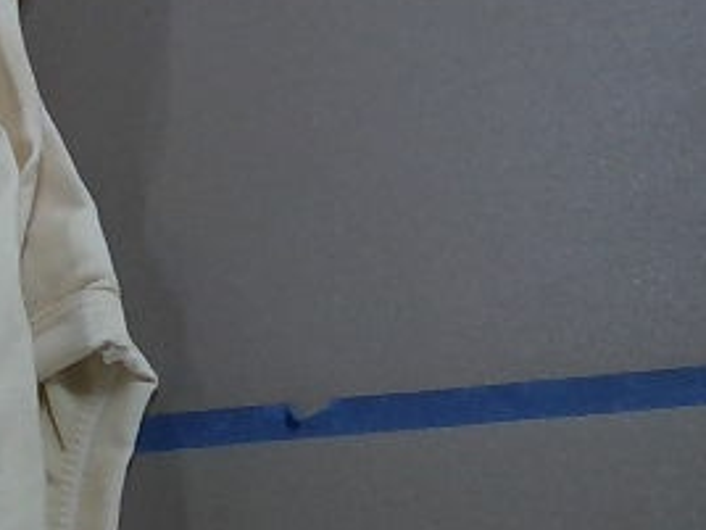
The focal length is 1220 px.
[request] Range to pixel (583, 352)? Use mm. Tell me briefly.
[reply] In camera coordinates, pixel (583, 352) has a depth of 304 millimetres.
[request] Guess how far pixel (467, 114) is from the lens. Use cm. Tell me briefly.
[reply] The range from the camera to pixel (467, 114) is 34 centimetres.
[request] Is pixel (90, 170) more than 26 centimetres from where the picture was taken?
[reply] yes
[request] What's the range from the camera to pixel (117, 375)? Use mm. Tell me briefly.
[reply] Relative to the camera, pixel (117, 375) sits at a depth of 312 millimetres.
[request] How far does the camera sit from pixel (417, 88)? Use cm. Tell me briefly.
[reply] The camera sees pixel (417, 88) at a depth of 35 centimetres.
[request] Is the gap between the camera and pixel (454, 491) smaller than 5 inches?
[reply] no
